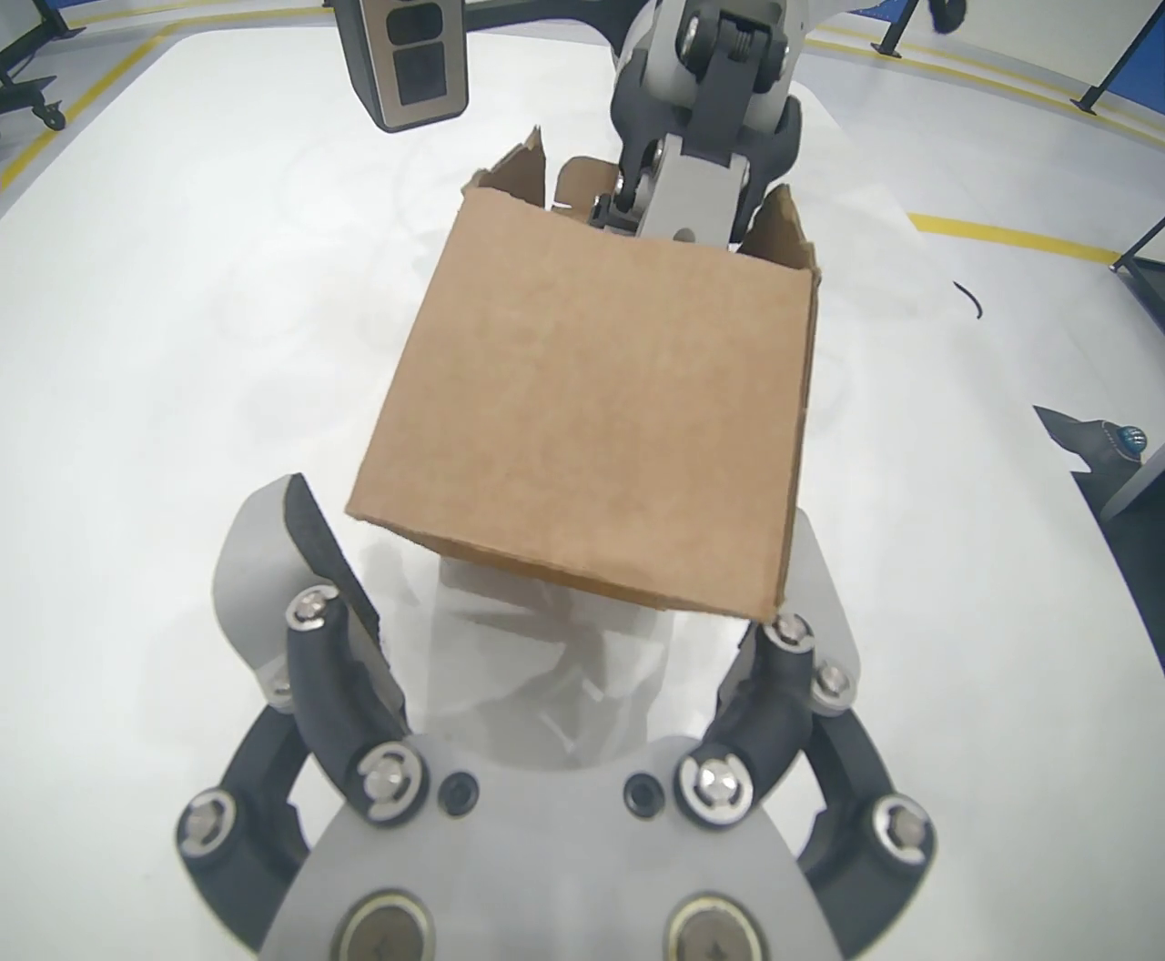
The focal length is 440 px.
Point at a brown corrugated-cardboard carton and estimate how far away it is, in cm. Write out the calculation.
Position in the image: (592, 415)
Edge pixels: (413, 326), (804, 417)
Span in pixels = sqrt((804 - 413)^2 + (417 - 326)^2) = 401 px
Real span ≈ 7.7 cm
Distance from the camera = focal length * real span / span in pixels = 440 * 7.7 / 401 = 8.4 cm
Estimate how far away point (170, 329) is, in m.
0.191
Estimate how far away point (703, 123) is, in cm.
9.0
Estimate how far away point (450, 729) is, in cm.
13.1
